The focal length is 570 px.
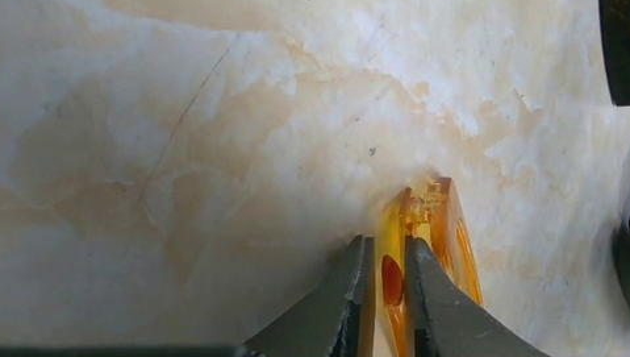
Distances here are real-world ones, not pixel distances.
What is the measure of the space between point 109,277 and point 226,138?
1.33 inches

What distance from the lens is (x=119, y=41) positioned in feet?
0.330

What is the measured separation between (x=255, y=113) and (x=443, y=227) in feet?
0.220

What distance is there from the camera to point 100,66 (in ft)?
0.326

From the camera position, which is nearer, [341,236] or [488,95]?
[341,236]

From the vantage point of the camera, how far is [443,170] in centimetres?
17.5

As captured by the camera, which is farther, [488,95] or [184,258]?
[488,95]

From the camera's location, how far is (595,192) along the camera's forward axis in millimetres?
275

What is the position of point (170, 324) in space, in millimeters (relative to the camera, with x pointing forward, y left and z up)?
(117, 28, -29)

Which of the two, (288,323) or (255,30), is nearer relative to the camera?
(288,323)

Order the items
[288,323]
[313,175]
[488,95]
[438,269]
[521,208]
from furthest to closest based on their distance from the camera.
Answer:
[521,208] → [488,95] → [313,175] → [438,269] → [288,323]

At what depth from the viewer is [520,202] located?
0.216 meters

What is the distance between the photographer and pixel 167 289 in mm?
115

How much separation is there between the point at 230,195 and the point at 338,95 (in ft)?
0.121

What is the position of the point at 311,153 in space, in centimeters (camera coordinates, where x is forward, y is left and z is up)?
(13.5, 0.1, 0.6)

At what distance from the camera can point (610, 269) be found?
1.030 ft

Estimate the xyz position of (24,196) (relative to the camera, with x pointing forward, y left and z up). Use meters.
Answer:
(0.095, 0.045, -0.003)

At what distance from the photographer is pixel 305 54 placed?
129mm

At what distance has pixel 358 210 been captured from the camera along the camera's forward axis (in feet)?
0.491

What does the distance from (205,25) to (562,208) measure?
196 millimetres

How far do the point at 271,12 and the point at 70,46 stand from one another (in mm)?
41

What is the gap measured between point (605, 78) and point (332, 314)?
229 millimetres

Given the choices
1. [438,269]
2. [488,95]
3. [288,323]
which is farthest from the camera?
[488,95]
